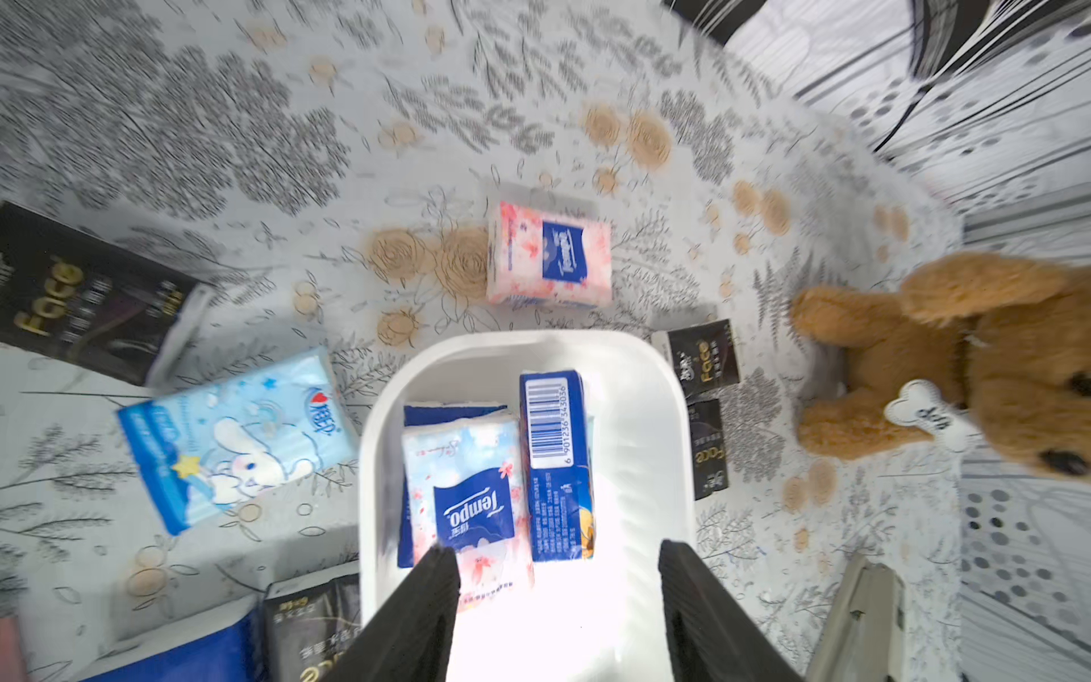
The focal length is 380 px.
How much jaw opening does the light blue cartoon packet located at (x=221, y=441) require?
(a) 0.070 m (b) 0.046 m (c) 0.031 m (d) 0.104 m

(b) 0.046 m

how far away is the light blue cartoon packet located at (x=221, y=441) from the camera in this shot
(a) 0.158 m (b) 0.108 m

(a) 0.158 m

